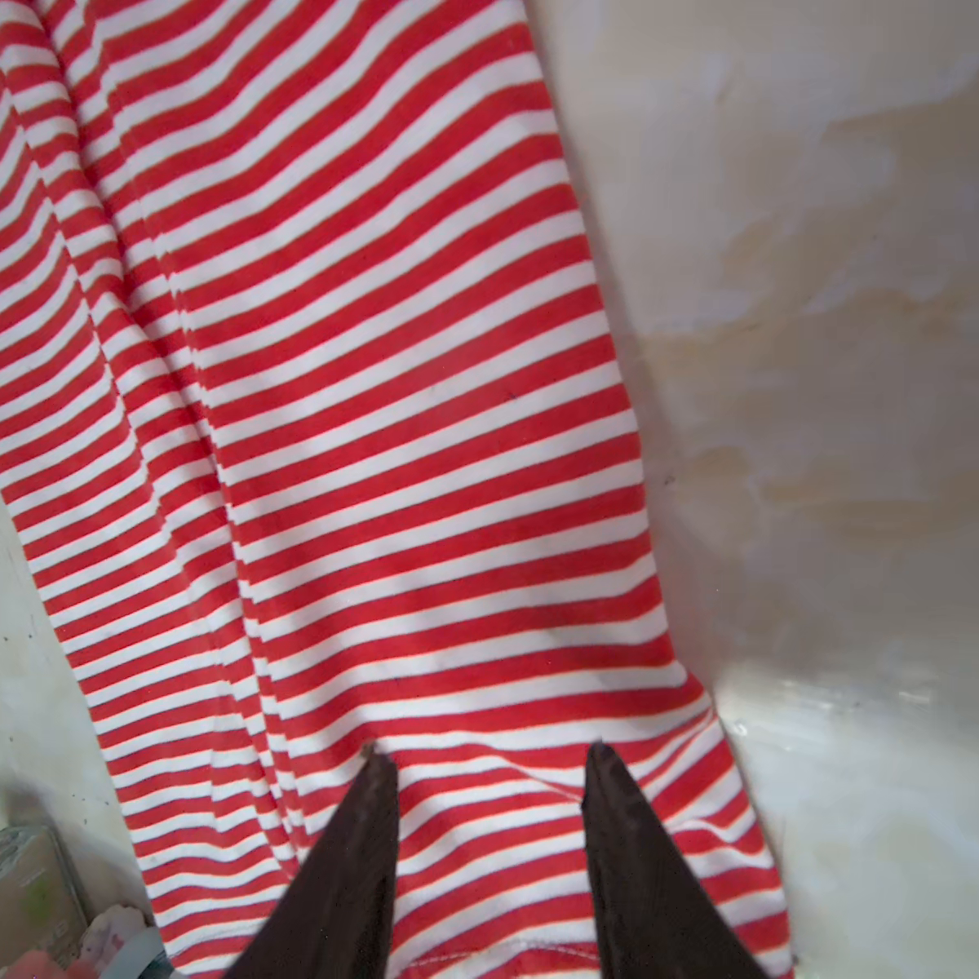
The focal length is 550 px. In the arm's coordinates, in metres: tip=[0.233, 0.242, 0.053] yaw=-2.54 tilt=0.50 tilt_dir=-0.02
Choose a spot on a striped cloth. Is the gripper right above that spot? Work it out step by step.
Striped cloth: pixel (321, 382)
Going straight down, the gripper lands at: (544, 679)
Error right in the image: about -0.056 m
Error up in the image: about 0.062 m
Image right, in the arm's axes = (cos(yaw), sin(yaw)) = (cos(-2.54), sin(-2.54)) = (-0.824, -0.566)
Image up, in the arm's axes = (-sin(yaw), cos(yaw)) = (0.566, -0.824)
Move = error right * image right + error up * image up = -0.056 * (-0.824, -0.566) + 0.062 * (0.566, -0.824) = (0.081, -0.019) m
Goal = tip + move = (0.233, 0.242) + (0.081, -0.019) = (0.314, 0.223) m
Distance to move = sqrt(0.081^2 + (-0.019)^2) = 0.083 m
Lined up (within 0.02 m)? 0.083 >= 0.02, so no
